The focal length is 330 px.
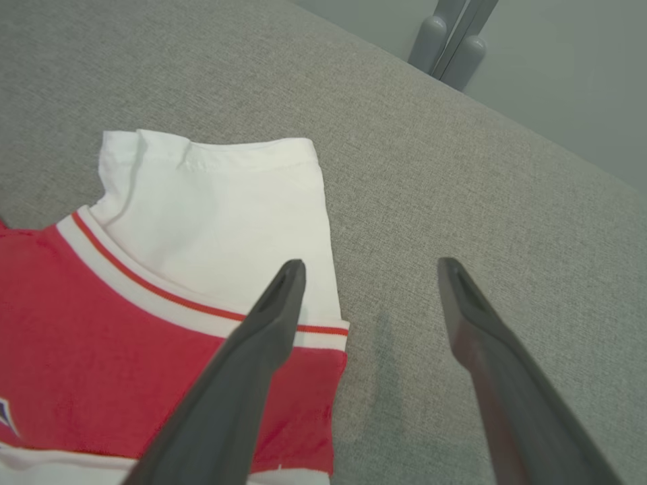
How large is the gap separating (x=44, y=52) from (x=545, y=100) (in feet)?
1.995

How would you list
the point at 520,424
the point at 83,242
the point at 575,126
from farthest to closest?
the point at 575,126
the point at 83,242
the point at 520,424

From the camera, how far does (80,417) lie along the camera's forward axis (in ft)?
0.504

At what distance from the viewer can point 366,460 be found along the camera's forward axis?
17.1cm

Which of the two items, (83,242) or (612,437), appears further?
(612,437)

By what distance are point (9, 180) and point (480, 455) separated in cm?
30.6

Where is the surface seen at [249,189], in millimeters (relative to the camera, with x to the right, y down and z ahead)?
(-43, -32, 205)

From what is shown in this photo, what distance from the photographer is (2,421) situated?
0.146 meters

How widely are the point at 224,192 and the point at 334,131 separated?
8.7 cm

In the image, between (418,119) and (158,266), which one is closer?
(158,266)

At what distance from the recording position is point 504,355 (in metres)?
0.069

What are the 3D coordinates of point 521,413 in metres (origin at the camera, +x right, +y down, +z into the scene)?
(0.037, 0.032, 0.058)

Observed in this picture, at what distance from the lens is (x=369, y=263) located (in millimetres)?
203

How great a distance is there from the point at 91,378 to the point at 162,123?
148mm

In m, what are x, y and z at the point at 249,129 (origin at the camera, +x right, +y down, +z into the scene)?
(-0.048, -0.074, 0.222)

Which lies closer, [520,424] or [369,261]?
[520,424]

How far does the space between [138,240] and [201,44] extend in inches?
6.19

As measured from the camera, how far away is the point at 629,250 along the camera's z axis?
0.782ft

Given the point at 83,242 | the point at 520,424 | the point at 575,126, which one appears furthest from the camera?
the point at 575,126

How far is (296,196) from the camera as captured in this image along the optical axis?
20.7 centimetres

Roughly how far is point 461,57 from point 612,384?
48.7cm

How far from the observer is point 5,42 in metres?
0.224

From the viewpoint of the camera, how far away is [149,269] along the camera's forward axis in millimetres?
171
